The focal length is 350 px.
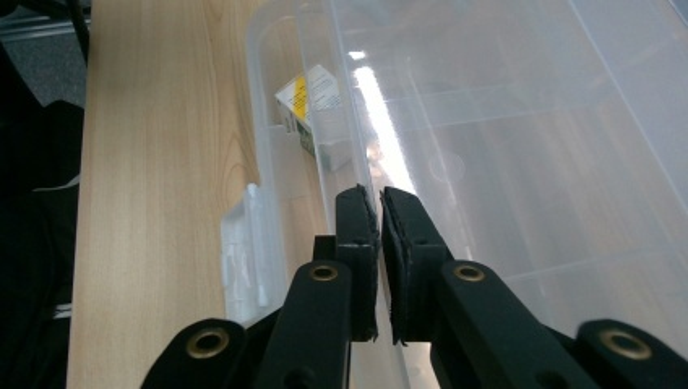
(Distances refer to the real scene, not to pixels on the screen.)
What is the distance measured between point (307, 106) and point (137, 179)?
0.501ft

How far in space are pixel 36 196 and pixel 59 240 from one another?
0.206 feet

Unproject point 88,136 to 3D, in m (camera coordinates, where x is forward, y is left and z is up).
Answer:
(0.299, 0.218, 0.049)

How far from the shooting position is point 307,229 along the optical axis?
274 mm

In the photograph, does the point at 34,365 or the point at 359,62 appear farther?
the point at 34,365

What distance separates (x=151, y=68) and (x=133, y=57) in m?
0.024

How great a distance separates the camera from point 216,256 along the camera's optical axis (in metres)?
0.263

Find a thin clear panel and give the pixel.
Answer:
(382, 138)

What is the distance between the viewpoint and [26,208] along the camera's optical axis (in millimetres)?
366

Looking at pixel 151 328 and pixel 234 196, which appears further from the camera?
pixel 234 196

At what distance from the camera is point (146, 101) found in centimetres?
31.6

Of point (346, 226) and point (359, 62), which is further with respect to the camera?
point (359, 62)

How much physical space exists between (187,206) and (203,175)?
1.12 inches

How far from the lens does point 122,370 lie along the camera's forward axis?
0.232 m

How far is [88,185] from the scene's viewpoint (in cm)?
28.2

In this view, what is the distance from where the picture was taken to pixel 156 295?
25.1 cm

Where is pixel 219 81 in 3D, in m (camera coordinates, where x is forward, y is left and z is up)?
(0.326, 0.115, 0.104)

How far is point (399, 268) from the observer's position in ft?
0.264
